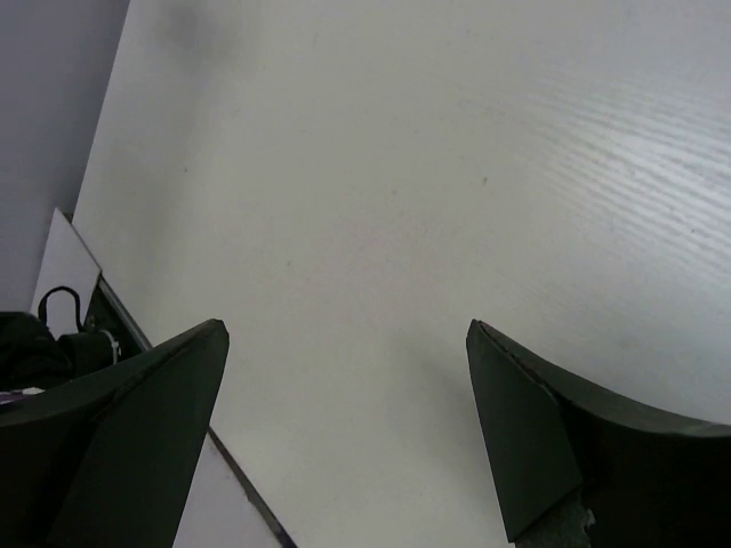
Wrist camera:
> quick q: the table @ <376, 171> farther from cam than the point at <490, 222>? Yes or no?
yes
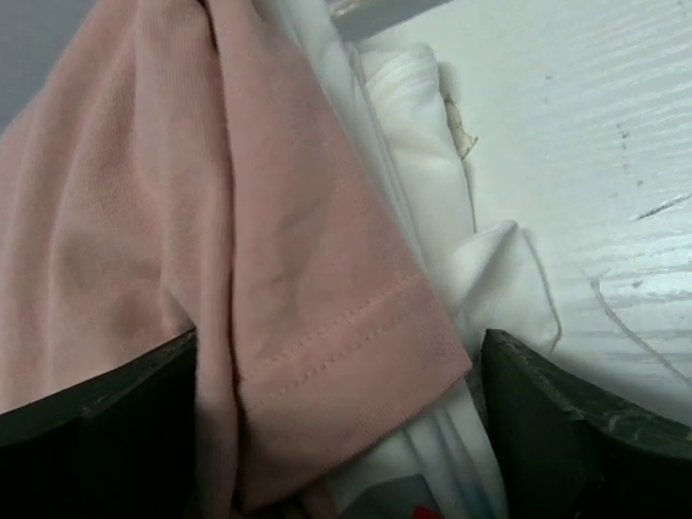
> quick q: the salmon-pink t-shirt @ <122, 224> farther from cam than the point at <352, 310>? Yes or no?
yes
